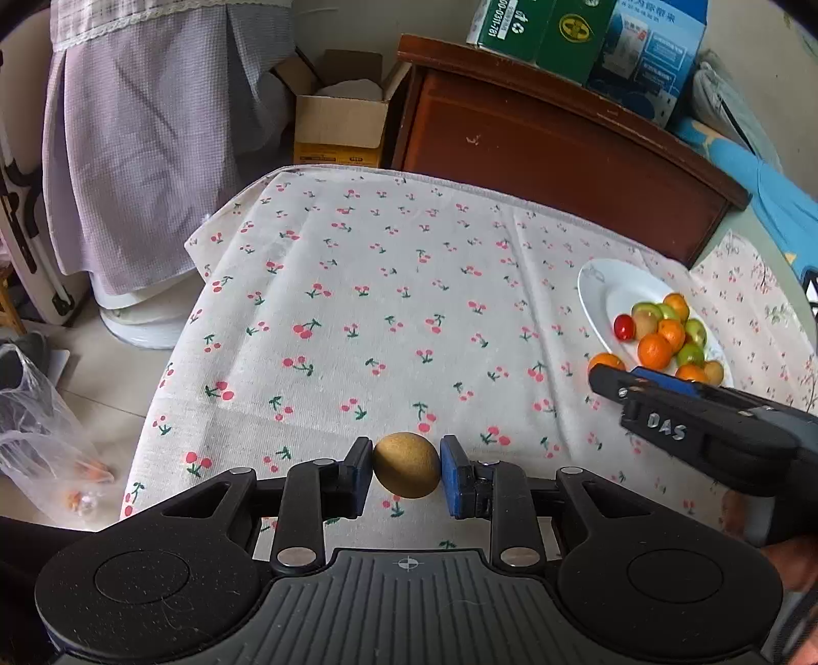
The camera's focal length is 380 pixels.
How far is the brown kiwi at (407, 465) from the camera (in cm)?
14.4
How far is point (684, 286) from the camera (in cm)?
42.3
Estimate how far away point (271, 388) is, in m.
0.198
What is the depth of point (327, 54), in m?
0.571
